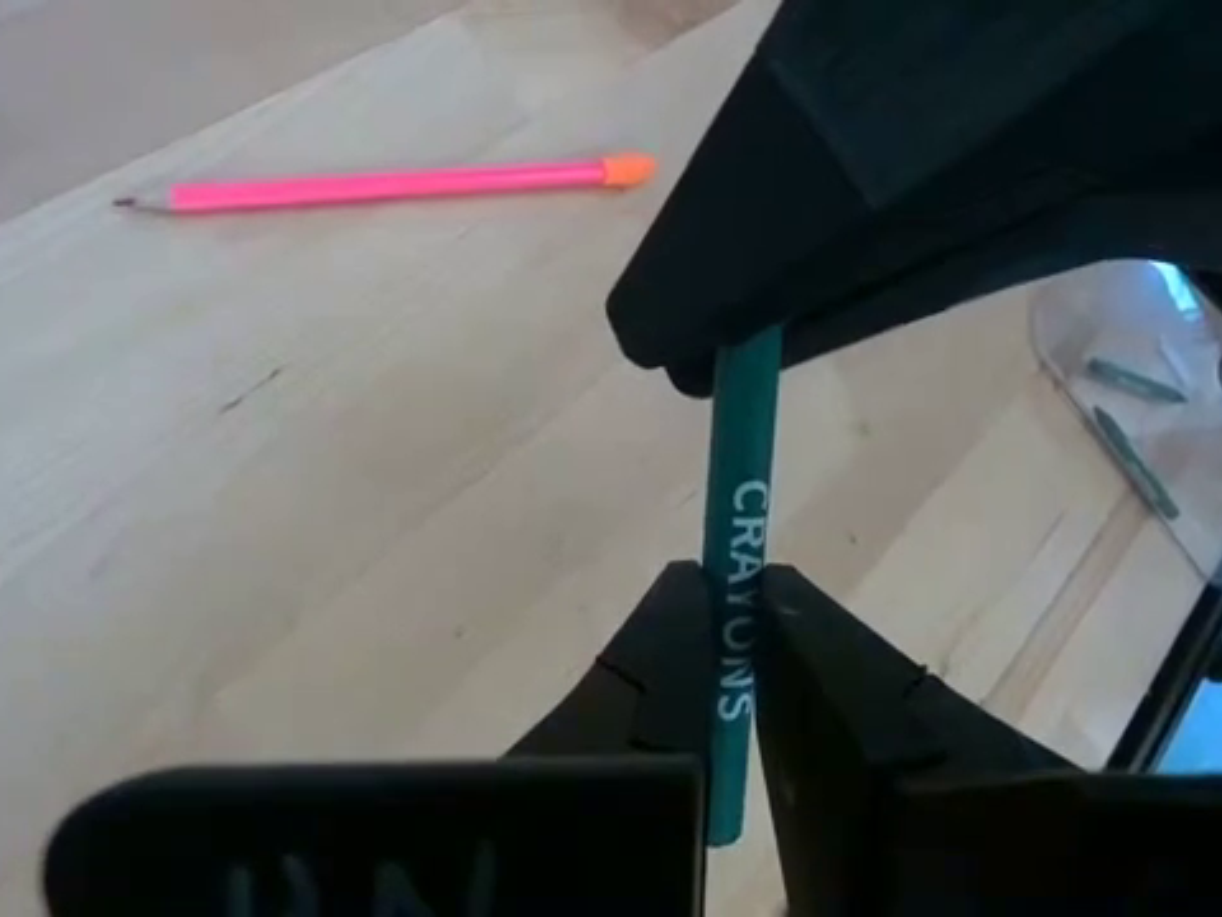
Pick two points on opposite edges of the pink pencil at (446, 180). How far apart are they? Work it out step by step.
Actual size ~ 18.7 cm
Endpoints: (115, 202), (651, 168)
Apparent size = sqrt((651 - 115)**2 + (202 - 168)**2) = 537 px
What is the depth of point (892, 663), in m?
0.075
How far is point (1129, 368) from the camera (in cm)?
48.6
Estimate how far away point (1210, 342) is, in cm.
53.2
